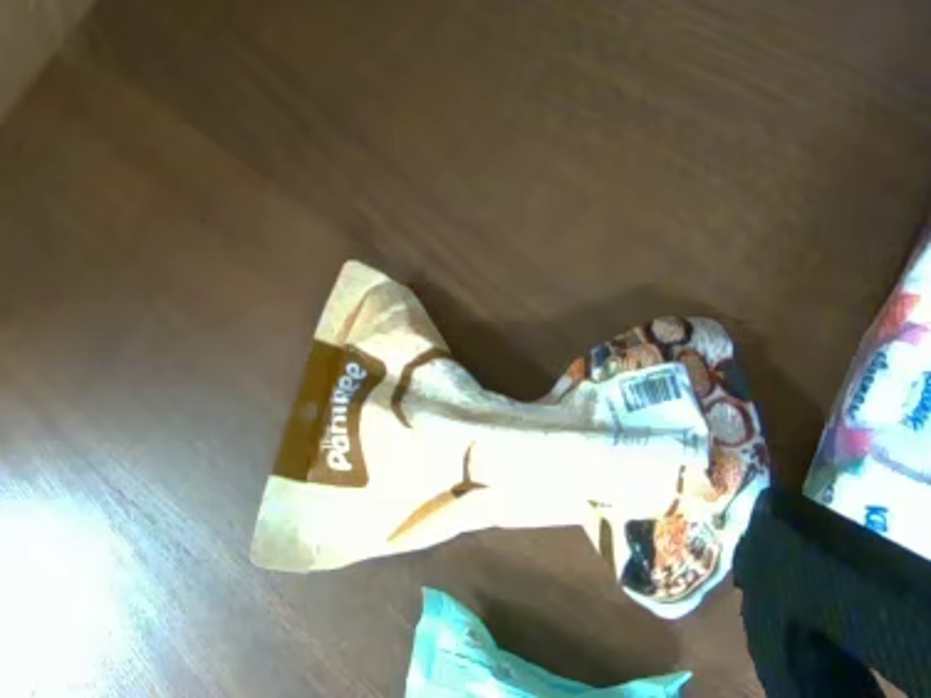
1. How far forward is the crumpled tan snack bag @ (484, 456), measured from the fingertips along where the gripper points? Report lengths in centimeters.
Around 20.9 centimeters forward.
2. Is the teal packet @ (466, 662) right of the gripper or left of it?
Right!
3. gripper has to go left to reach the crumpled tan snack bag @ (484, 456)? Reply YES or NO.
NO.
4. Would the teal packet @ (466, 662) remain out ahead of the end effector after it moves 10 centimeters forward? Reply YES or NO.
YES.
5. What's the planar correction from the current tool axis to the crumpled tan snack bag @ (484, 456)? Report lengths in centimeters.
The gripper should go 6.0 centimeters right and 16.4 centimeters down.
